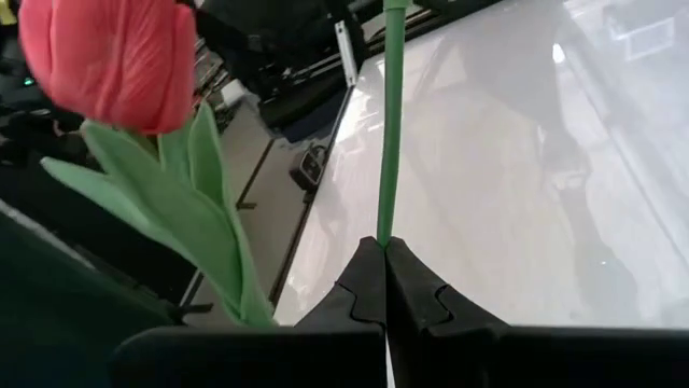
<question>Taking depth into account, what's the distance between the surface at 353,247 and the surface at 519,118?</question>
<answer>11 inches</answer>
<question>what is distance of the surface at 615,243 to the camera</question>
<answer>Maybe 11 inches.</answer>
<question>If I'm looking through this camera, how far away is the surface at 519,118?</question>
<answer>It's 18 inches away.</answer>
